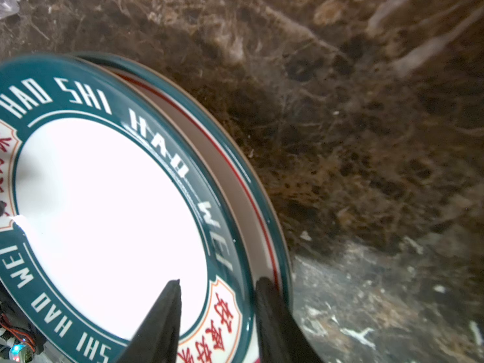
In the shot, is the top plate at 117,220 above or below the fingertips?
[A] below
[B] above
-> B
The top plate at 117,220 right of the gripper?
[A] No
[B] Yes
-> A
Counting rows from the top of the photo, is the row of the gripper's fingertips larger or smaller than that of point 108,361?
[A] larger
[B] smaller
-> B
